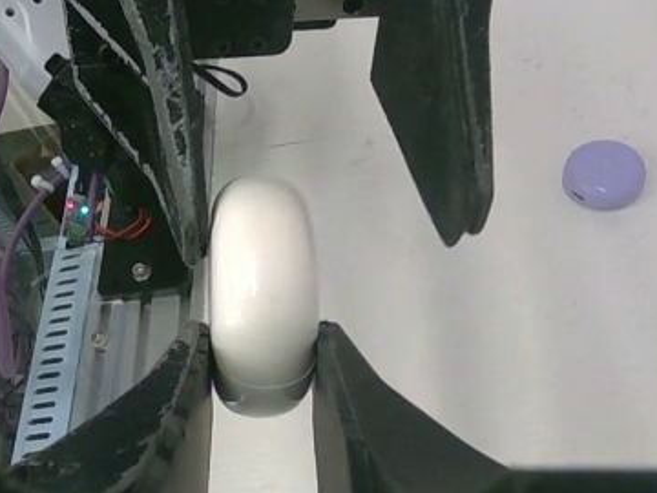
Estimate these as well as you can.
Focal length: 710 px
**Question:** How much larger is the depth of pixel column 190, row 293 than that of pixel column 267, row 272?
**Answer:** 37.4cm.

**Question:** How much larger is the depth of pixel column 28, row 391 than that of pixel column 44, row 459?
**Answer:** 39.7cm.

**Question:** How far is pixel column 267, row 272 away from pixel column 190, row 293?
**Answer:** 38.5cm.

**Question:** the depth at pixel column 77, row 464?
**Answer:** 7.3cm.

